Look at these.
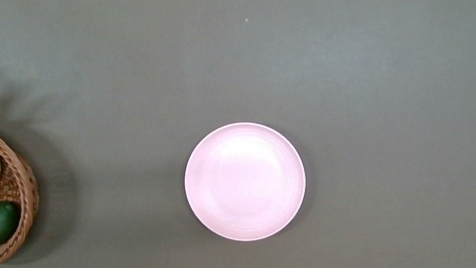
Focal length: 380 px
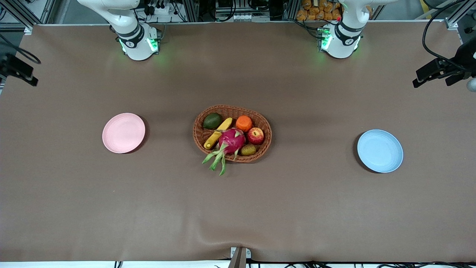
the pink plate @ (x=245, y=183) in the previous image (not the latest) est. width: 19.9 cm
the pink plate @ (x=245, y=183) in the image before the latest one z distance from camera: 64.3 cm
